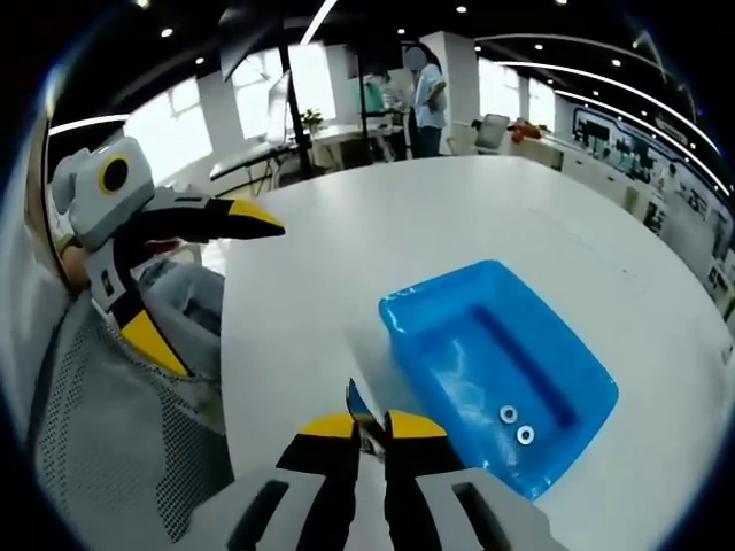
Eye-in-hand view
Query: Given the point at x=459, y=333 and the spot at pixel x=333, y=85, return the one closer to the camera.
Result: The point at x=459, y=333.
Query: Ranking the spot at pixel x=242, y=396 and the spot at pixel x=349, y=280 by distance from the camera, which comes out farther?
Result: The spot at pixel x=349, y=280.
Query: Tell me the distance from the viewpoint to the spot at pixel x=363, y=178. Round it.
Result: ~57 centimetres.
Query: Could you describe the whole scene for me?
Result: A gripper with black and yellow fingers reaches over a white table, next to a blue tray with two small ring-shaped pieces in it. Another gripper of a similar style is at the left. Behind the table is a bright office-like room with windows, desks and a person standing.
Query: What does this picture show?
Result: It shows a wide-angle view of black and yellow grippers at a white table with a blue tray on it, in a large room with desks and windows.
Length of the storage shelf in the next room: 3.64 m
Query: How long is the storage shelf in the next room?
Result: The storage shelf in the next room is 3.64 m long.
